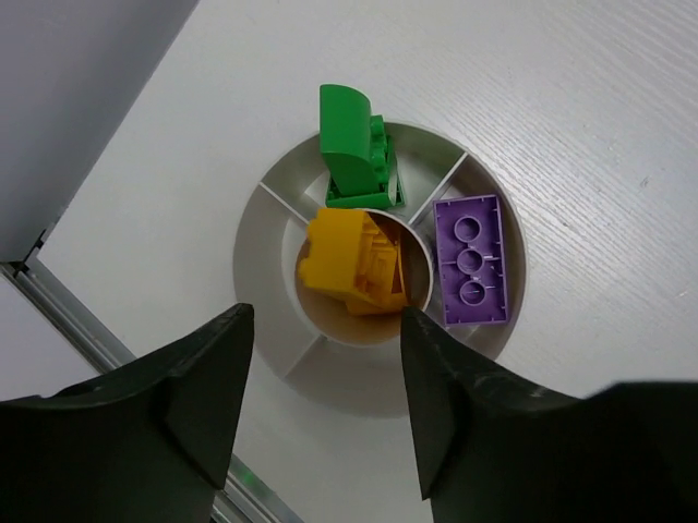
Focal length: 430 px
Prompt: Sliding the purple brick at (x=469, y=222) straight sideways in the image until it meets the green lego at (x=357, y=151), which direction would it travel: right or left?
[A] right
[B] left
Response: [B] left

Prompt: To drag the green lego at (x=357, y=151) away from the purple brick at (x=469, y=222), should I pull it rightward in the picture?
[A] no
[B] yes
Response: [A] no

